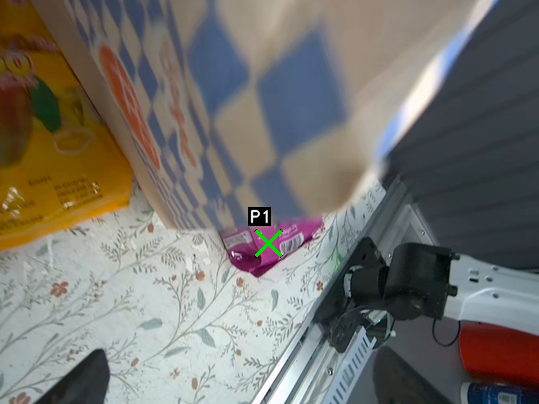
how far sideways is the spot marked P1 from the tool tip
Right by 37mm

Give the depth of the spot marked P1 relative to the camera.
324mm

